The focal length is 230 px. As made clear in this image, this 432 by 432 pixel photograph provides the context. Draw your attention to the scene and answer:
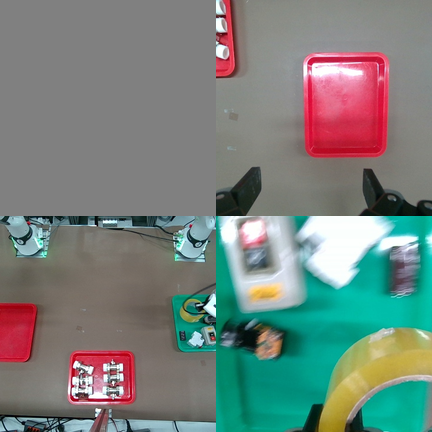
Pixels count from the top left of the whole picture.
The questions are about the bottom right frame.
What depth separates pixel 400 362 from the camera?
0.372 feet

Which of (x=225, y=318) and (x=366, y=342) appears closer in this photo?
(x=366, y=342)

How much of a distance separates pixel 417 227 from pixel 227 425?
1.079 ft

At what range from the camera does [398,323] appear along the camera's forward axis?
0.267 m

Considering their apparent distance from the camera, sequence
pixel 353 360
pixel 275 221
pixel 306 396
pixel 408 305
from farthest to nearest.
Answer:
pixel 306 396
pixel 408 305
pixel 275 221
pixel 353 360

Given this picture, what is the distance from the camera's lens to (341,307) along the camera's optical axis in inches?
10.71

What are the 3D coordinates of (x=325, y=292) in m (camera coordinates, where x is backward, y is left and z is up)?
(-0.271, -0.002, 0.036)

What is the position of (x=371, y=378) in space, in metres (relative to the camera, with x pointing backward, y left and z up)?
(-0.118, -0.025, -0.029)

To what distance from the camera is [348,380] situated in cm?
12.0

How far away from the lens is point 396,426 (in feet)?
0.973

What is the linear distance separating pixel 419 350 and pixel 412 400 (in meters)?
0.185

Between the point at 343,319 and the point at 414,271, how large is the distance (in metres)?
0.096

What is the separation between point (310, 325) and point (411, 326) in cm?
12.0

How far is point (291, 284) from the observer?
8.96 inches

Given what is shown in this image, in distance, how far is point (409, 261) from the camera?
8.94 inches

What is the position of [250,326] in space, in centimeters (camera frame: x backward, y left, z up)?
(-26.8, 8.1, -0.4)

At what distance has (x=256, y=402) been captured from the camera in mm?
317

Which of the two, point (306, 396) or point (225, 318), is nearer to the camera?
point (225, 318)

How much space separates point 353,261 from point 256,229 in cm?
9.3

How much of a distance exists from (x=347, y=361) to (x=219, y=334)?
19.4cm

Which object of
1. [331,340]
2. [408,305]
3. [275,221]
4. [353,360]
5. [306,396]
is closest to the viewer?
[353,360]

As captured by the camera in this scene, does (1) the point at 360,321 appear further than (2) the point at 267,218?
Yes

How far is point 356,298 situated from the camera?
26.7 centimetres
